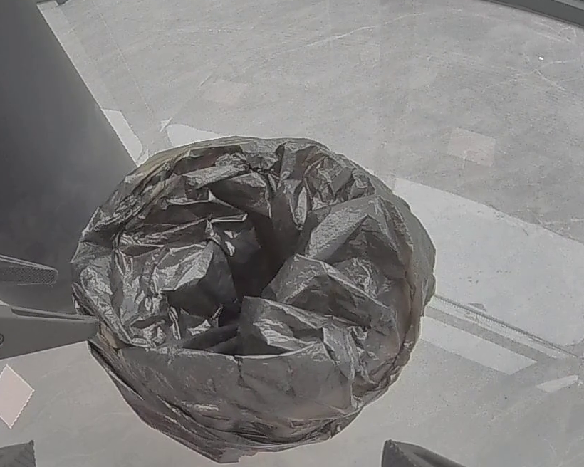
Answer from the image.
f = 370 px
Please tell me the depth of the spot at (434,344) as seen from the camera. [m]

about 0.455 meters

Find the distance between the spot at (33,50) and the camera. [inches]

about 11.4 inches

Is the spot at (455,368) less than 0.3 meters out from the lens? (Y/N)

N

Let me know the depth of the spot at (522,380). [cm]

about 41.9 centimeters

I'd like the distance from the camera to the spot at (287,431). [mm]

about 197 millimeters

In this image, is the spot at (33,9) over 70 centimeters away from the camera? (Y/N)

N

